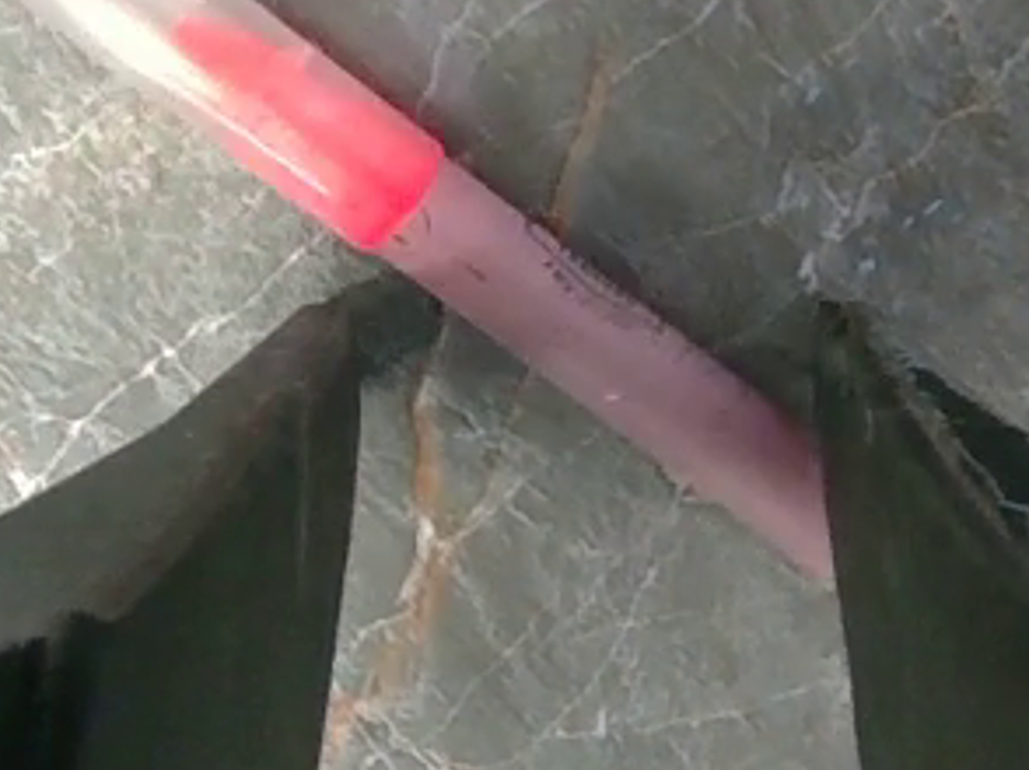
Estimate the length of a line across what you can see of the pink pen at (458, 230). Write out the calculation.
Physical size ≈ 1.1 cm
Edge pixels: (421, 282), (489, 189)
Apparent size = sqrt((489 - 421)^2 + (282 - 189)^2) = 115 px
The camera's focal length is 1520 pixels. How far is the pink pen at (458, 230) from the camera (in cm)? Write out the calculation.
Distance from the camera = focal length * physical size / apparent size = 1520 * 1.1 / 115 = 14.5 cm
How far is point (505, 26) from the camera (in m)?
0.140
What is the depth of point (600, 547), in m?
0.163
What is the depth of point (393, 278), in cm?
15.0
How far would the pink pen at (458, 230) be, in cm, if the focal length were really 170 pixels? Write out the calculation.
Distance from the camera = focal length * physical size / apparent size = 170 * 1.1 / 115 = 1.6 cm
